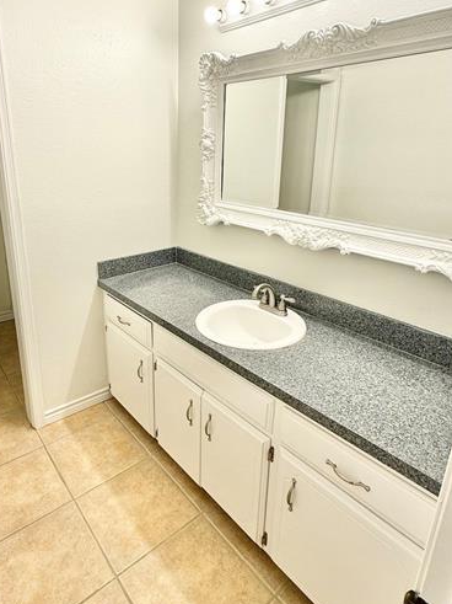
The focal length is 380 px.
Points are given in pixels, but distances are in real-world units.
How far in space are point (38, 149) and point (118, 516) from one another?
1616 millimetres

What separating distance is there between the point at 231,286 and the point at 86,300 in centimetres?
78

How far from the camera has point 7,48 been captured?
1379 mm

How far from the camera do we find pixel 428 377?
1264mm

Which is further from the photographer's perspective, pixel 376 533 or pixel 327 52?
pixel 327 52

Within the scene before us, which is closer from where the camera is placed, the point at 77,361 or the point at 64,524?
the point at 64,524

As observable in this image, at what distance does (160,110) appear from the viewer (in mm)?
1897

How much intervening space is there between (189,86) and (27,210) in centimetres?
103

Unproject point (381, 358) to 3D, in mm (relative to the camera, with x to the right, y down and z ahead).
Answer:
(519, 180, 1345)

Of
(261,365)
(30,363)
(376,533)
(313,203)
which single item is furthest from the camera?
(30,363)

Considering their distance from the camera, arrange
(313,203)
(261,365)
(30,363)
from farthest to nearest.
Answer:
(30,363) > (313,203) > (261,365)

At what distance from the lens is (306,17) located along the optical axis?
1324 millimetres

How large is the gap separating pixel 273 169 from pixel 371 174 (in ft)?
1.48

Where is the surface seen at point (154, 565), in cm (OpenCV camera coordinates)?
(-27, 96, 149)

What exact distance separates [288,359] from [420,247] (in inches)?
22.0

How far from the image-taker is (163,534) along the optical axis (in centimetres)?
160

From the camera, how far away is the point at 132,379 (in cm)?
194

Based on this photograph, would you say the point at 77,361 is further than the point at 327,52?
Yes

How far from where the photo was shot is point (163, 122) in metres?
1.93

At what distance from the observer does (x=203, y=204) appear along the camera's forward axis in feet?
6.28

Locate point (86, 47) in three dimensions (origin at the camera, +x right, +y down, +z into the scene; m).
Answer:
(-0.64, -1.16, 1.57)

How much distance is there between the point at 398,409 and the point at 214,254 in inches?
46.0

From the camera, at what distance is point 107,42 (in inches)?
63.7
